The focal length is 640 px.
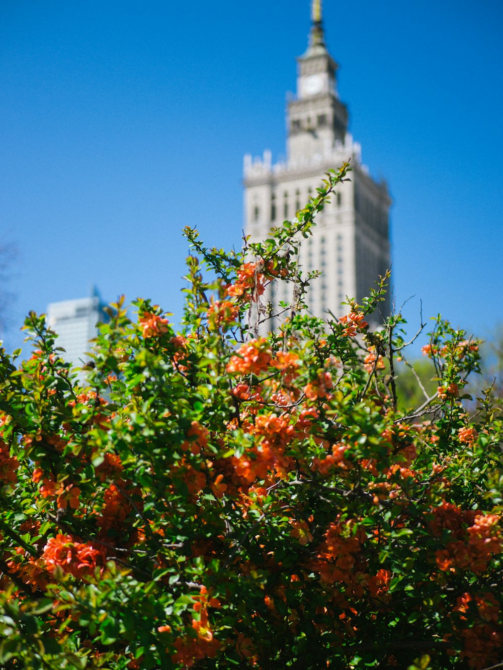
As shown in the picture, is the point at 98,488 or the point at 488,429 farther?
the point at 488,429

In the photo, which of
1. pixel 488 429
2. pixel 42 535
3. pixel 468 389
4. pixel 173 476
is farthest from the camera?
pixel 468 389

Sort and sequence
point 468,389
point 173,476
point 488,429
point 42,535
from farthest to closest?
1. point 468,389
2. point 488,429
3. point 42,535
4. point 173,476

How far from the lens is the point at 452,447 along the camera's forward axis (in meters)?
3.46

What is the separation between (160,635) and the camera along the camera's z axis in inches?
84.4

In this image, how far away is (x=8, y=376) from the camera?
8.46 feet

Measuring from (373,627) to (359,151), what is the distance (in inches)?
2545

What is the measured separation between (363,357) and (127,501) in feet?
6.27

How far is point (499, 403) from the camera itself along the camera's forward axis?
12.9 ft

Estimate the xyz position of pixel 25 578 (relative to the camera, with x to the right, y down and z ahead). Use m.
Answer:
(-1.04, 1.12, 2.95)

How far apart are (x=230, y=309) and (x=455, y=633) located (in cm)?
159

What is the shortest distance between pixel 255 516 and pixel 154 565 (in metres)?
0.48

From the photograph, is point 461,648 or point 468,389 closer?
point 461,648

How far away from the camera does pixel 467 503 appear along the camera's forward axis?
3215 mm

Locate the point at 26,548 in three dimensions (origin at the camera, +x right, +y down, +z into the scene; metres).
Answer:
(-0.99, 0.94, 2.82)

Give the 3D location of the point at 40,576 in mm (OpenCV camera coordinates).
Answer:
(-944, 1082, 2867)

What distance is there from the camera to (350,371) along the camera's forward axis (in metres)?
3.10

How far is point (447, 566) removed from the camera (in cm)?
238

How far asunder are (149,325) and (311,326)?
0.99 m

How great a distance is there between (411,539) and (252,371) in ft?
3.15

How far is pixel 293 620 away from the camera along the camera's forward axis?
2793mm

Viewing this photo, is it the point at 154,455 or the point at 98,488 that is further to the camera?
the point at 98,488

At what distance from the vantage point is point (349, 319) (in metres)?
3.67
